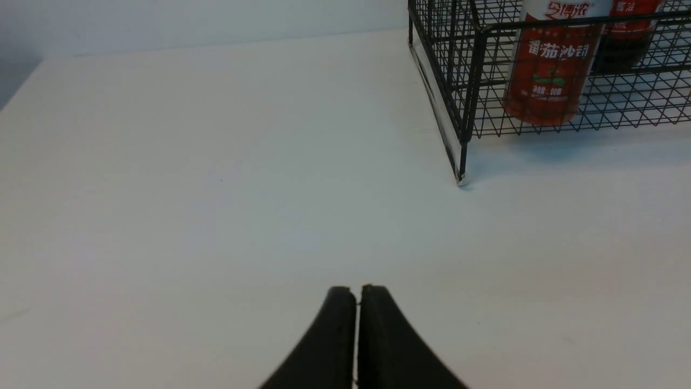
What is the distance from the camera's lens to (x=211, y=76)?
505 mm

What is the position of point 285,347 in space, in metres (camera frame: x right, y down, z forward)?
(-0.035, 0.081, 0.270)

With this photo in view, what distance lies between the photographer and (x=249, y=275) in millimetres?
309

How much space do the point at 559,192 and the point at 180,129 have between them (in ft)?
1.04

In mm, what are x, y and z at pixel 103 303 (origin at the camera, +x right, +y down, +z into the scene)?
(-148, 62, 297)

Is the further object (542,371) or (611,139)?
(611,139)

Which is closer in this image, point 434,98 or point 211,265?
point 211,265

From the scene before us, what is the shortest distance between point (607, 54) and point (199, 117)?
0.34 m

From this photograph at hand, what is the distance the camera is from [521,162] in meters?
0.38

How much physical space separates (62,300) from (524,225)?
30.0 centimetres

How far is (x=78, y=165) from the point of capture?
402 millimetres

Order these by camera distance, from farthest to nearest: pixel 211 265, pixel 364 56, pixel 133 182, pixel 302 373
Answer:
pixel 364 56 > pixel 133 182 > pixel 211 265 > pixel 302 373

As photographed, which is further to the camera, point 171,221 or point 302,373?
point 171,221

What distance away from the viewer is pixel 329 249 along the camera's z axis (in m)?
0.32

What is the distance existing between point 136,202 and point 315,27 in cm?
30.3

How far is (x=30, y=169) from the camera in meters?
0.40

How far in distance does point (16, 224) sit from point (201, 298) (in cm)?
16.4

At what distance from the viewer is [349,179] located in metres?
0.38

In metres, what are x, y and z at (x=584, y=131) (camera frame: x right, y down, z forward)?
(0.198, -0.058, 0.409)

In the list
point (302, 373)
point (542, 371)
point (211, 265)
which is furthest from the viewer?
point (211, 265)

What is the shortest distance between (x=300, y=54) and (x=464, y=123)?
0.868ft

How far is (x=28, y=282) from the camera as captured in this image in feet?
1.02

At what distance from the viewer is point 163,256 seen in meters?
0.32
